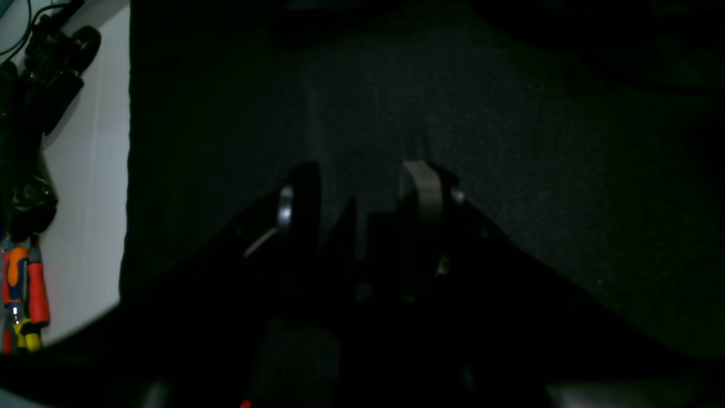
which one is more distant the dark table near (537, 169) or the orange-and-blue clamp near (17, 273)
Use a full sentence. Of the dark table near (537, 169) and the orange-and-blue clamp near (17, 273), the one farther from the camera is the orange-and-blue clamp.
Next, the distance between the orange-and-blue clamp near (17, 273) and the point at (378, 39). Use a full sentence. The 3D distance between the orange-and-blue clamp near (17, 273) and the point at (378, 39) comes to 505 mm.
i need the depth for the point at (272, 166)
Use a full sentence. Measured from the camera, the point at (272, 166) is 259 mm away.
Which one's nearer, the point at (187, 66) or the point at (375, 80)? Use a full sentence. Of the point at (187, 66) and the point at (375, 80), nearest the camera position is the point at (375, 80).
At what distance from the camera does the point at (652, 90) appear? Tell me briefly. The scene depth at the point at (652, 90) is 167 mm.
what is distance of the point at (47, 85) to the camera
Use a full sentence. The distance between the camera and the point at (47, 85) comes out to 401 mm.
